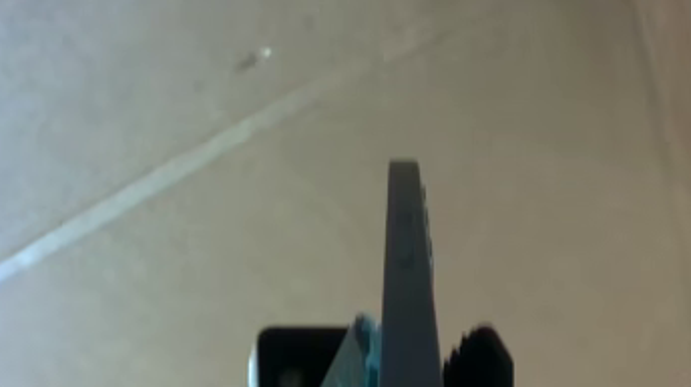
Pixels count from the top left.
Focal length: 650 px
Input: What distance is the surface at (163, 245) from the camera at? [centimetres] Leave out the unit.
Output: 46.6
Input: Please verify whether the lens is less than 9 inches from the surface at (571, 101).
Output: no
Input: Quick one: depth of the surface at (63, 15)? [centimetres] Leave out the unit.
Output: 36.4
